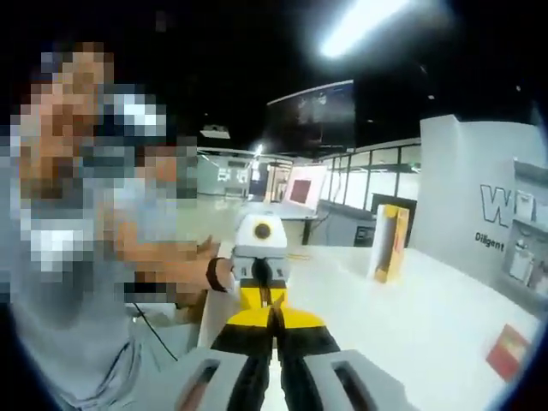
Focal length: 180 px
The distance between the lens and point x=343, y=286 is 46.4 cm.
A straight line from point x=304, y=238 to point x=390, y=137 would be 347.1 cm long.
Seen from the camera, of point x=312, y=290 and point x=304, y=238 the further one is point x=304, y=238.
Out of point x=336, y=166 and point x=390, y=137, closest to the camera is point x=390, y=137.
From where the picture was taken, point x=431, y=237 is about 200.9 cm away.
